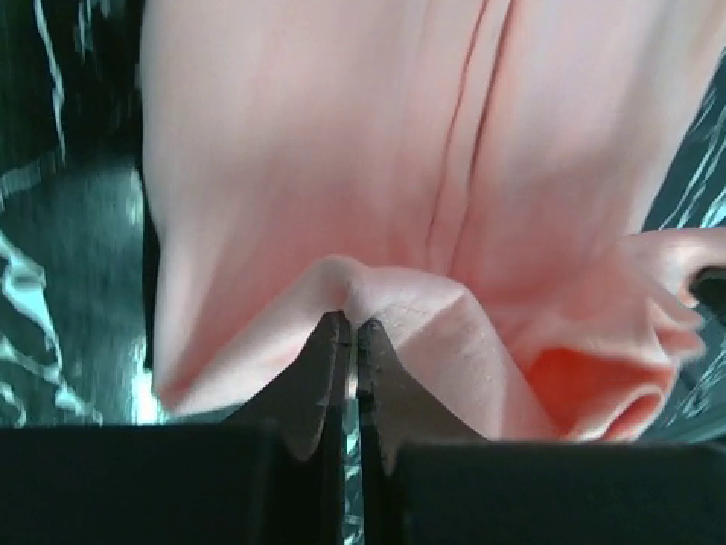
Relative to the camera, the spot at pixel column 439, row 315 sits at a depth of 16 cm.
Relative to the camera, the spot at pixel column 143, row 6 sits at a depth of 14 cm.
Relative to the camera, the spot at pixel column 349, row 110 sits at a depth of 18 cm.
